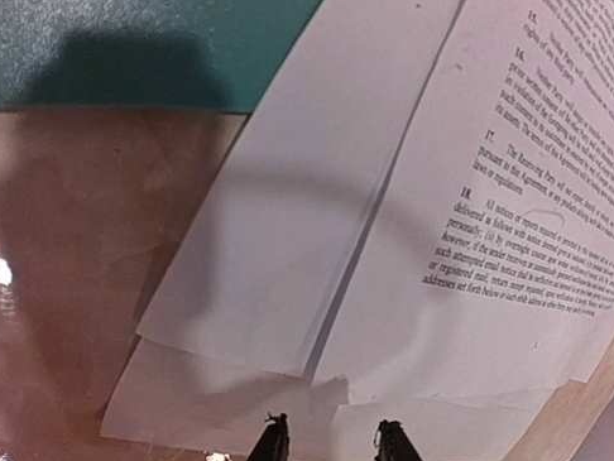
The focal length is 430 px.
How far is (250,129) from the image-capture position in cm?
8.2

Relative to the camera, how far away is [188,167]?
0.080 metres

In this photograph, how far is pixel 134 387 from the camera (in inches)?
3.61

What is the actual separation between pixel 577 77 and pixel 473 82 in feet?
0.186

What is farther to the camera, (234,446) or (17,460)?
(234,446)

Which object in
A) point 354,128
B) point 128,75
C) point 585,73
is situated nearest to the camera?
point 128,75

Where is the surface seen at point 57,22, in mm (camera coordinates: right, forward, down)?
(-43, 59, -35)

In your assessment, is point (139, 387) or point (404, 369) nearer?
point (139, 387)

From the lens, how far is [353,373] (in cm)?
12.1

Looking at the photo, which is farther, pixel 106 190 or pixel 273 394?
pixel 273 394

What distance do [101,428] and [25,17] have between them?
0.303 ft

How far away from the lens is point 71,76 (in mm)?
64

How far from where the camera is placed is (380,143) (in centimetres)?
9.7

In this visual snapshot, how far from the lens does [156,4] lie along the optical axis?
0.066 metres

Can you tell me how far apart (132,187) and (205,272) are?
0.078ft

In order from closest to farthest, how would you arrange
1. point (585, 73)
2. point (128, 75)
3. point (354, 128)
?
point (128, 75) → point (354, 128) → point (585, 73)

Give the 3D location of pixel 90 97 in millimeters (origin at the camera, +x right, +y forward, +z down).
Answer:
(-38, 67, -23)

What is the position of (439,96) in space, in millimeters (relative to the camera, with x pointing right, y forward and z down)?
(32, 99, -33)

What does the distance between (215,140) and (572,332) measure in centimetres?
20.2

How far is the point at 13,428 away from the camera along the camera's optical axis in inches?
3.19

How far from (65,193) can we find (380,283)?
0.260 ft

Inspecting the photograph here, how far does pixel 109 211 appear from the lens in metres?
0.076
